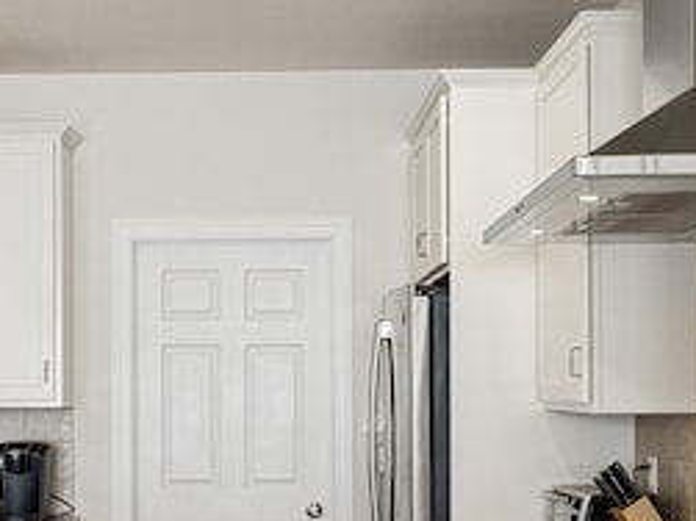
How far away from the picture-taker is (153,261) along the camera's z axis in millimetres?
4719

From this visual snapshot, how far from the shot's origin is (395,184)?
186 inches

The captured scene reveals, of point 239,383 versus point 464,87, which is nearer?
point 464,87

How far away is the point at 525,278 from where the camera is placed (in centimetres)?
365

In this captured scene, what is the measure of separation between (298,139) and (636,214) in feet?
7.40

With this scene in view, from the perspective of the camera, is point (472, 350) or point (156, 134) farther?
point (156, 134)

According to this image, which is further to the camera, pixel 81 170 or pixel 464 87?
pixel 81 170

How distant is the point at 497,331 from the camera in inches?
143

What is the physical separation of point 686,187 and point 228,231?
262cm

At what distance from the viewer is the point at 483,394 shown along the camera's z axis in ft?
11.8

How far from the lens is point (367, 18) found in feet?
13.5

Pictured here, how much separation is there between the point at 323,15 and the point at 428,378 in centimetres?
137

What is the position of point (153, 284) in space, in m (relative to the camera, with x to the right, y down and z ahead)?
(-0.83, 0.10, 4.71)

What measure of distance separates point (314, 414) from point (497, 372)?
4.16 ft

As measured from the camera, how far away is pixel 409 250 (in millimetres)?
4623

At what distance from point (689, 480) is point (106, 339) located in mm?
2443

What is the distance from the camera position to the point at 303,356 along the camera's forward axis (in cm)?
472

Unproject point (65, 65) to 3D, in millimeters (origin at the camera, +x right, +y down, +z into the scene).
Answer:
(-1162, -796, 4580)

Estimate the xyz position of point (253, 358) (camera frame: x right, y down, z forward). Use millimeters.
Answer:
(-405, 422, 4720)

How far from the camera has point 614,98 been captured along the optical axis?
3.17 metres

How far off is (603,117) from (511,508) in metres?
1.26
